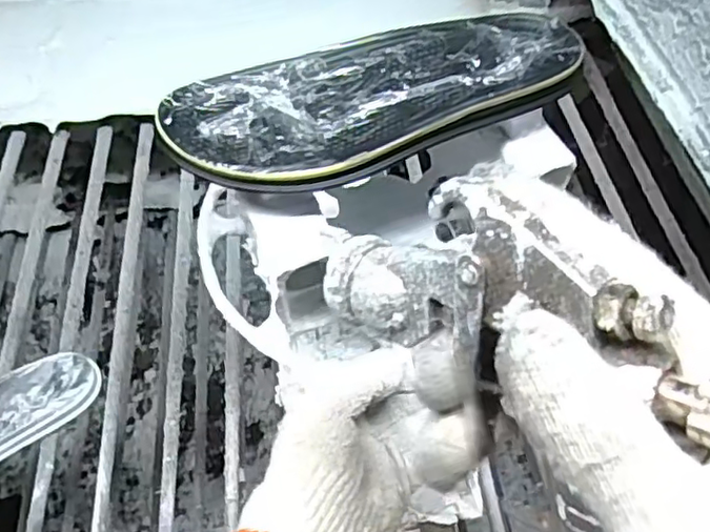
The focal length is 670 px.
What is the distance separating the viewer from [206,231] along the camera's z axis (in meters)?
0.50

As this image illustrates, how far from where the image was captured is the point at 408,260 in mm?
216

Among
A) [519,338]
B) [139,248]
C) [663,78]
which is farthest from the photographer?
[139,248]

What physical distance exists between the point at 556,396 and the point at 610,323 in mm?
26

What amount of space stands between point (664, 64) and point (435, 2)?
0.44 meters

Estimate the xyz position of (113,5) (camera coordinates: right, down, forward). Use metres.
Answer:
(-0.389, -0.418, 1.072)

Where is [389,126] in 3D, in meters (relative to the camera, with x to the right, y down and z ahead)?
(0.020, -0.082, 0.392)

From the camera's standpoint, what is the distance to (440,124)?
39.2 centimetres

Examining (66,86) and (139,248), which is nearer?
(139,248)

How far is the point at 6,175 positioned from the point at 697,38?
0.94 m

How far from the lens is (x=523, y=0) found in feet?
3.72

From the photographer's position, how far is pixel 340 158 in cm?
38.1

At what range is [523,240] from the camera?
181 mm

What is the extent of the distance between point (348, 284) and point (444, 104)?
209 millimetres

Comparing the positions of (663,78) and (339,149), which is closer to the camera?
(339,149)

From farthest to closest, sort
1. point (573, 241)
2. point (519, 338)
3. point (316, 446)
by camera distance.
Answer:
point (316, 446)
point (573, 241)
point (519, 338)

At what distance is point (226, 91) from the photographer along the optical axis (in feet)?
1.33

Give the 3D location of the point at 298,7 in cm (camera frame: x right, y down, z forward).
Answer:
(-9.2, -42.0, 108.6)

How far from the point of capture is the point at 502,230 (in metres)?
0.18

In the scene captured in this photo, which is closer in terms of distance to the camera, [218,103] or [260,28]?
[218,103]

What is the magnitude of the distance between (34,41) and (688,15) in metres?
0.94

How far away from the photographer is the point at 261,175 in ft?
1.22

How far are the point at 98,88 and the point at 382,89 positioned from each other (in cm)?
75.1
